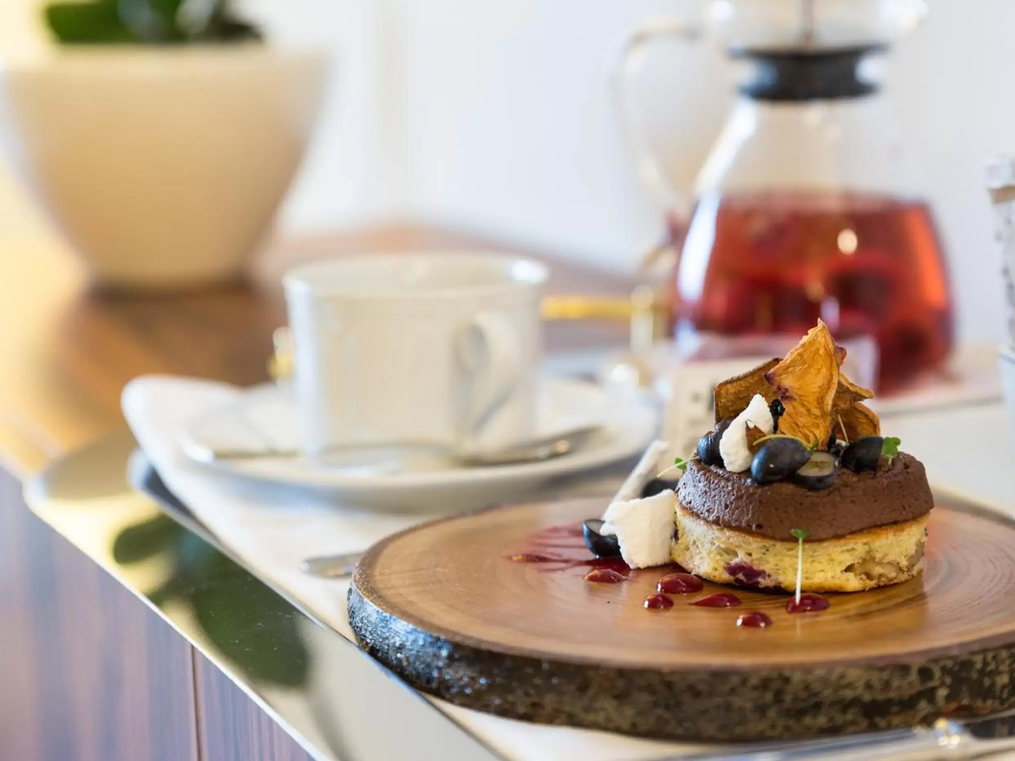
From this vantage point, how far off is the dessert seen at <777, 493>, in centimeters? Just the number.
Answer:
63.7
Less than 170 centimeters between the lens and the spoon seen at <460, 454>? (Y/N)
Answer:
Y.
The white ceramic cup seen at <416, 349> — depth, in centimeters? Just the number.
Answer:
78.3
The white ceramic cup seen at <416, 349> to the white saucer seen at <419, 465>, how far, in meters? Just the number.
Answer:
0.041
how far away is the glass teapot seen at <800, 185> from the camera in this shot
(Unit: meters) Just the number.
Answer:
0.915
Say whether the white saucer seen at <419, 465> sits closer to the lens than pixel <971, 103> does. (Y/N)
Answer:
Y.
